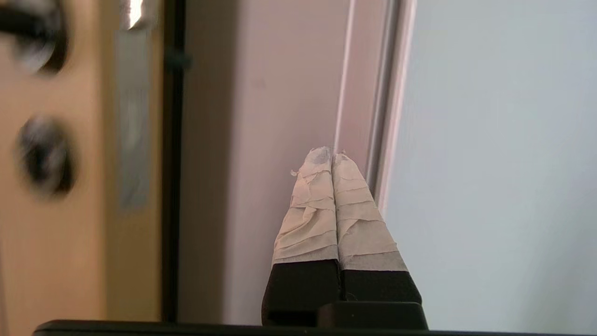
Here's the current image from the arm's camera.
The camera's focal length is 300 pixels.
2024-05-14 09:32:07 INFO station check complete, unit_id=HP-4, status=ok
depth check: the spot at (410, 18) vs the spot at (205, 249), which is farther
The spot at (205, 249)
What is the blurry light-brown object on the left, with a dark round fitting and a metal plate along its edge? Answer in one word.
Door
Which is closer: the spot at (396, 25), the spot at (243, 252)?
The spot at (396, 25)
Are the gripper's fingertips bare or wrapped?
Wrapped in beige tape
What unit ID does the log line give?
HP-4
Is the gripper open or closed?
Closed
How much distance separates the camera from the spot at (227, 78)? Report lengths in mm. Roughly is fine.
Approx. 398 mm
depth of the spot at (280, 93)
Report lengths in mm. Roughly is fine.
Approx. 378 mm
